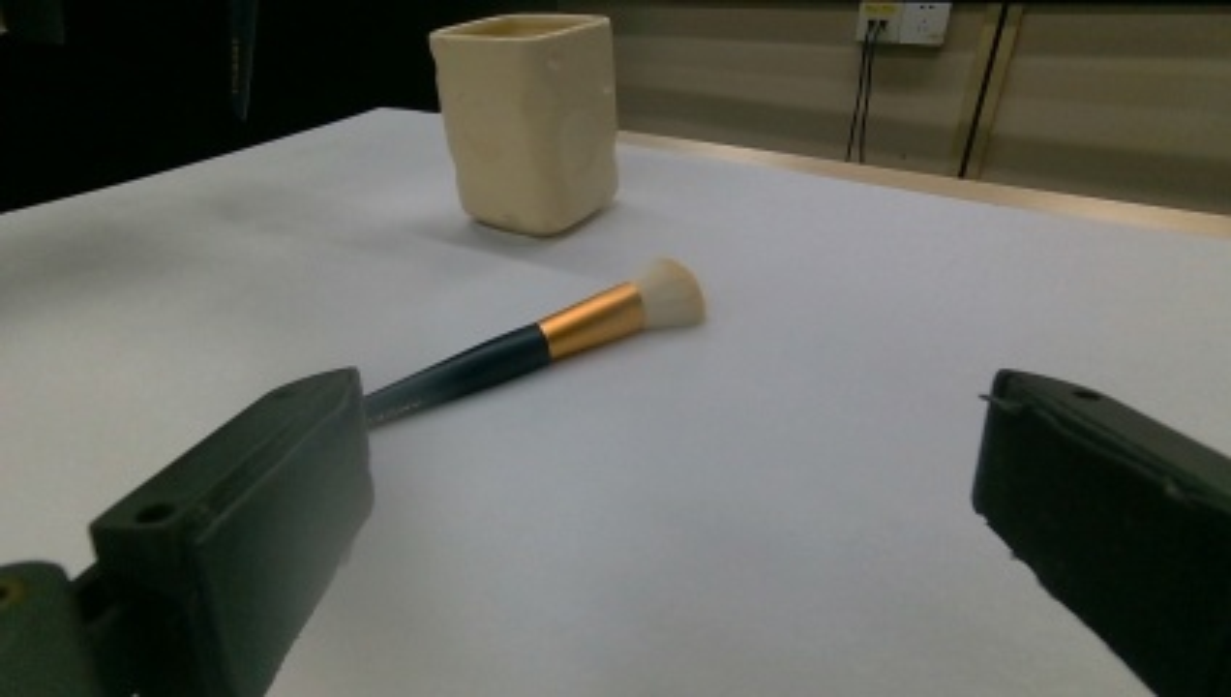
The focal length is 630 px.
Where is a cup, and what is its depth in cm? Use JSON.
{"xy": [524, 65], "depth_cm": 31.0}
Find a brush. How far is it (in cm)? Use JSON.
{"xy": [654, 300], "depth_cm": 27.2}
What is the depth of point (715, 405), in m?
0.24
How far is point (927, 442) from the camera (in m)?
0.21
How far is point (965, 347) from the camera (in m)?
0.26
